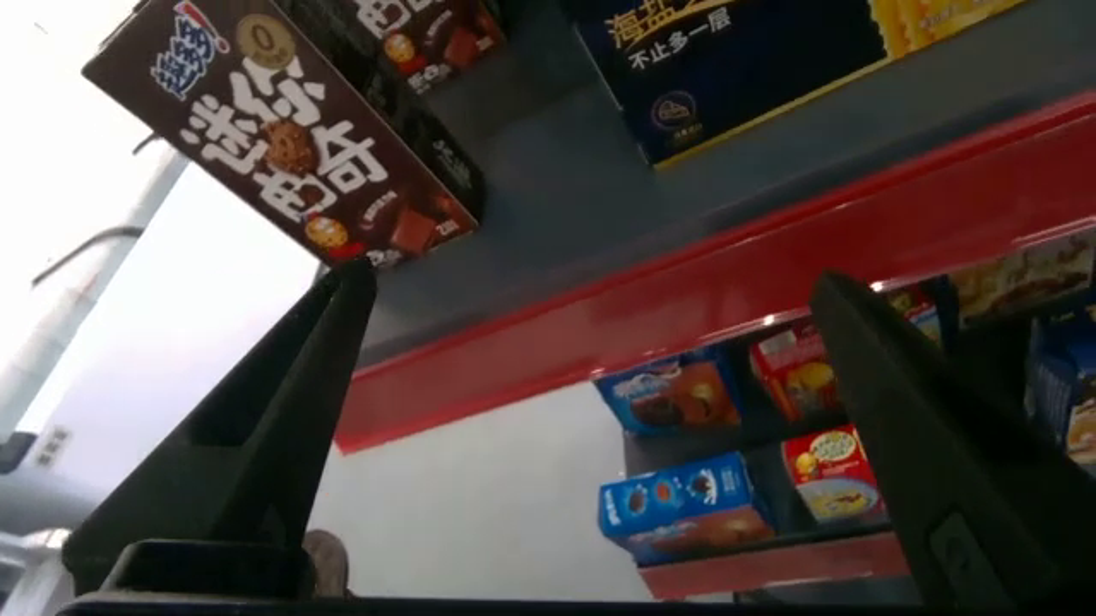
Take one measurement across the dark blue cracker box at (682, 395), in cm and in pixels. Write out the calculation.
Physical span ≈ 12.6 cm
Edges: (616, 412), (732, 383)
Span in pixels = √((732 - 616)² + (412 - 383)²) = 120 px
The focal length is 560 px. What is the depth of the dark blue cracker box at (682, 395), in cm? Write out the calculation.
Depth = focal length × physical span / span in pixels = 560 × 12.6 / 120 = 58.8 cm
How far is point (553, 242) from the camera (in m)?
0.242
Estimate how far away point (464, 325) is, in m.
0.247
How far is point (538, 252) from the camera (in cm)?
24.4
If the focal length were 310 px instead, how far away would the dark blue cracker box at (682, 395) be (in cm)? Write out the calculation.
Depth = focal length × physical span / span in pixels = 310 × 12.6 / 120 = 32.5 cm
